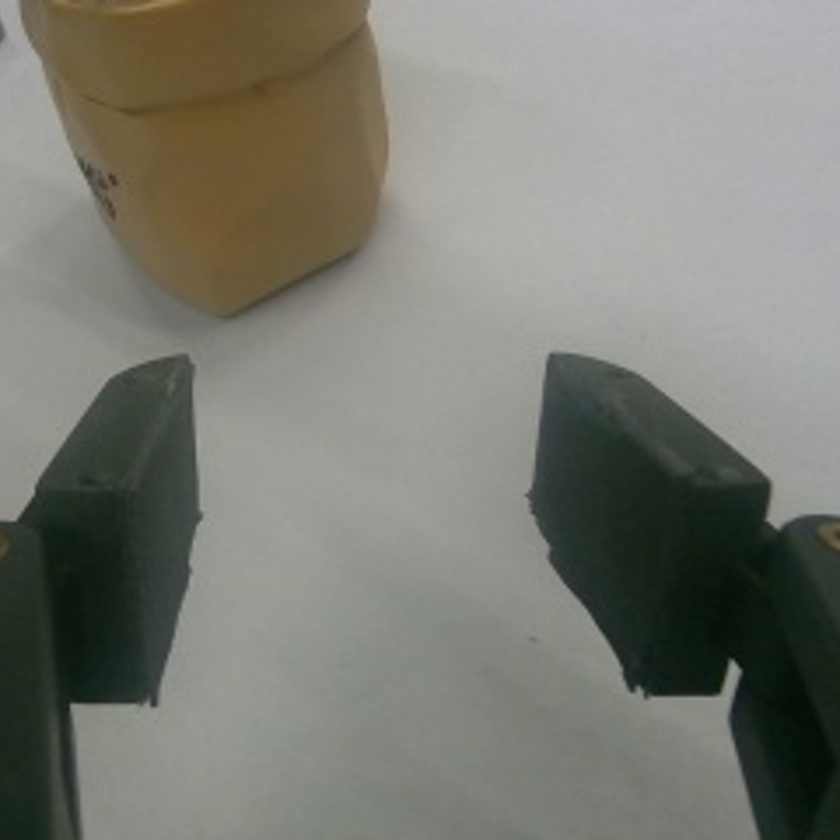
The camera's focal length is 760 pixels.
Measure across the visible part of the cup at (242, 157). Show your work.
True span ≈ 7.0 cm
Endpoints: (75, 157), (386, 157)
Apparent span = 386 − 75 = 311 px
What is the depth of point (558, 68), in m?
0.23
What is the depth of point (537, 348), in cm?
17.1
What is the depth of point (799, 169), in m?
0.19
